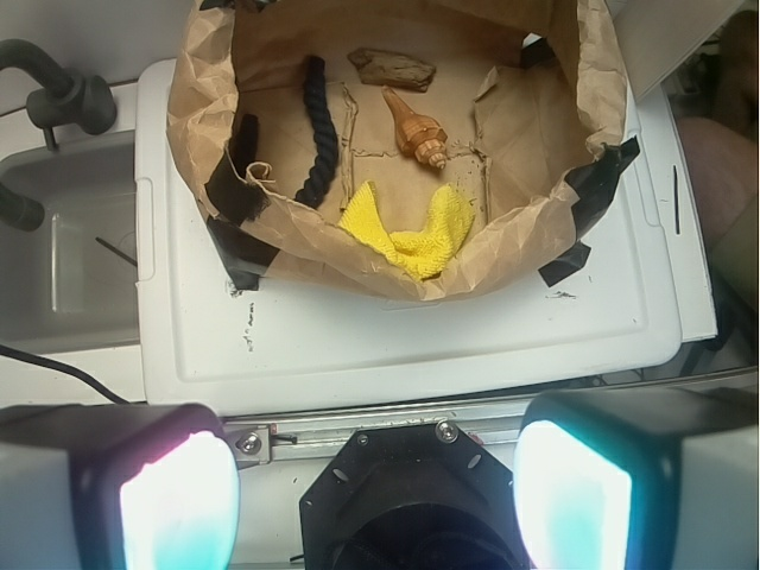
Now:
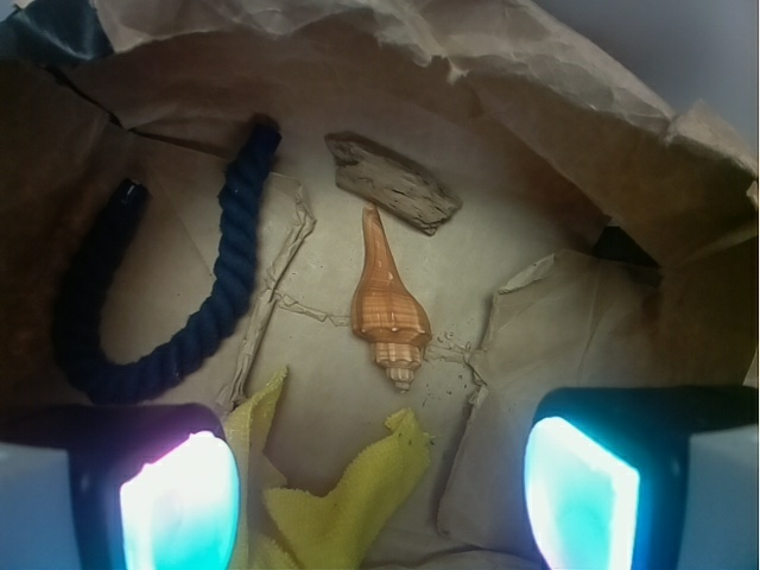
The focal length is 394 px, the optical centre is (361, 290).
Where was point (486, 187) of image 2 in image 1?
[446, 53]
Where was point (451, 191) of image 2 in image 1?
[427, 62]
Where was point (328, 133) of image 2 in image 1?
[348, 53]
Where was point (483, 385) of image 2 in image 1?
[487, 157]
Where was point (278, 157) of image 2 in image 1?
[325, 77]
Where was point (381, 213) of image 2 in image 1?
[392, 88]
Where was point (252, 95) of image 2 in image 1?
[304, 43]
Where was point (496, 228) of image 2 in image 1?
[461, 74]
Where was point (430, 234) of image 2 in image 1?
[424, 91]
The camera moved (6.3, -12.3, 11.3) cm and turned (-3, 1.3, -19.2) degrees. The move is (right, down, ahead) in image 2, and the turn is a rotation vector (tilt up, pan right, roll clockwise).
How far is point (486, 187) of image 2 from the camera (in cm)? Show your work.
In image 1: (446, 53)
Lens distortion: too large to triangulate
Depth ≈ 18.0 cm
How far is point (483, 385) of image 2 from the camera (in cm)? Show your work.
In image 1: (487, 157)
Lens distortion: small
With the camera's turn undone = (487, 157) rotated by (3, -1.3, 19.2) degrees = (520, 183)
Parallax in y = 183 - 385 = -202 px
Pixels from centre = 183 - 290 = -107 px
Depth = (focal length × move down - pixels from centre × move ahead) / parallax = (394 × (-12.3) - (-107) × 11.3) / (-202) = (-4846.2 - (-1209.1)) / (-202) = -3637.1 / (-202) = 18.0 cm
